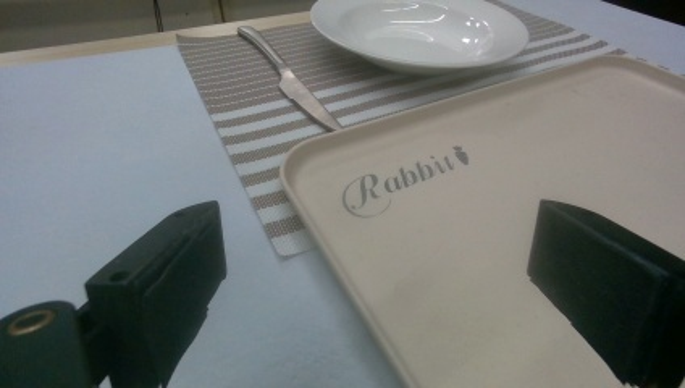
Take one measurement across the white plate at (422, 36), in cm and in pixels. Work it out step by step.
True size ≈ 18.6 cm
Edge pixels: (325, 37), (527, 37)
Size in pixels = 527 − 325 = 202 px
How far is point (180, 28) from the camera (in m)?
1.220
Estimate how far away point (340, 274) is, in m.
0.169
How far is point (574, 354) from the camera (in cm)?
15.6
